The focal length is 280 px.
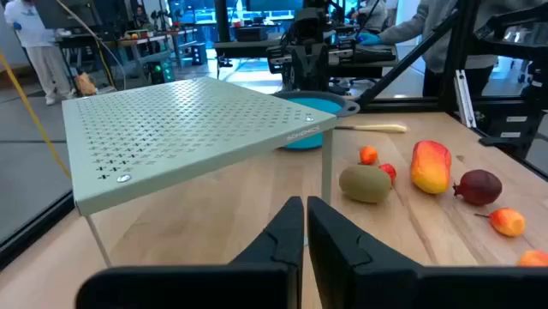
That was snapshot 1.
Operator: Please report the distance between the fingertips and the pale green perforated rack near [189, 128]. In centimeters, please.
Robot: ~19.3 centimetres
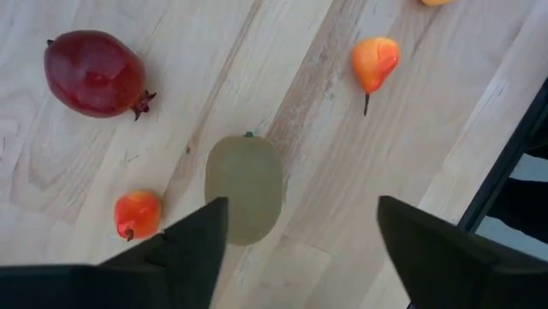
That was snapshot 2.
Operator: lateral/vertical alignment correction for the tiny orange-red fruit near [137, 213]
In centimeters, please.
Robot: 9.8 centimetres left / 3.8 centimetres down
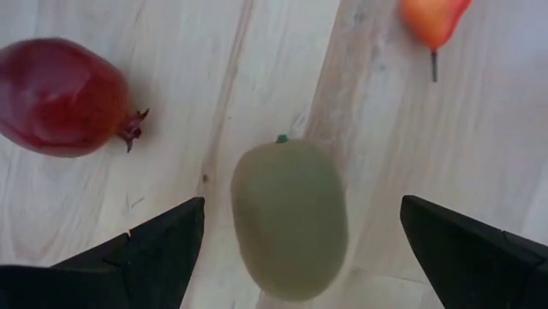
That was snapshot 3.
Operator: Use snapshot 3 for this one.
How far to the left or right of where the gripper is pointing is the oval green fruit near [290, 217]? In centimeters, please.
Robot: 0.5 centimetres left
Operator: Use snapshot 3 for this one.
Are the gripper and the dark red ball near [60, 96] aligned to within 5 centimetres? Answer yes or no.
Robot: No
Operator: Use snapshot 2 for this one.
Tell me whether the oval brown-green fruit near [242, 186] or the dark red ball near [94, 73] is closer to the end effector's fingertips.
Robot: The oval brown-green fruit
